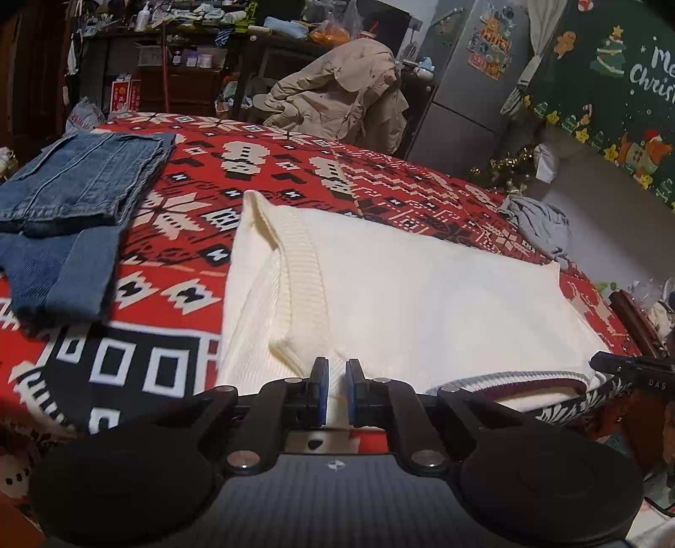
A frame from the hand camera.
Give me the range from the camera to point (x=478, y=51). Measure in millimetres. Around 1130 millimetres.
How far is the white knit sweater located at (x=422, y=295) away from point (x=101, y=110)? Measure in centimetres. About 224.0 centimetres apart.
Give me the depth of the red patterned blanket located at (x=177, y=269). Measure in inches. It's roughly 7.9 inches from the lens.
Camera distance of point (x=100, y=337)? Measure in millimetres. About 142 millimetres from the camera.
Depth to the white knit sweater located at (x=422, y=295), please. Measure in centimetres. It's about 24.8 centimetres away.
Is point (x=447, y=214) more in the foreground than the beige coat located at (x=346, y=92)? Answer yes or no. yes
